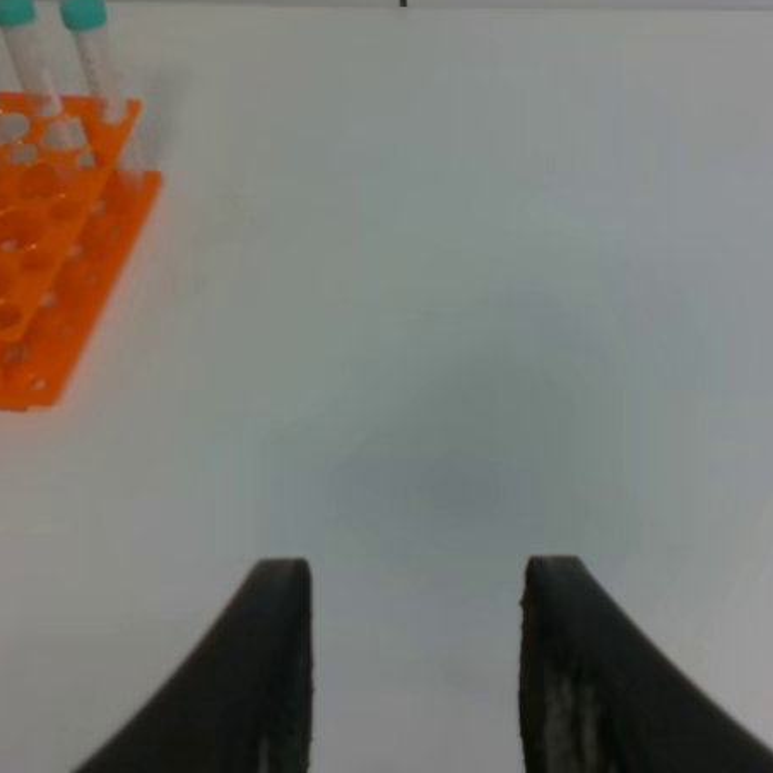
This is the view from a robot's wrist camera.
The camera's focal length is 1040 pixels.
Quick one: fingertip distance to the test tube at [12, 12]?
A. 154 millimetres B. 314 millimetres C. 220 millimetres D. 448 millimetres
D
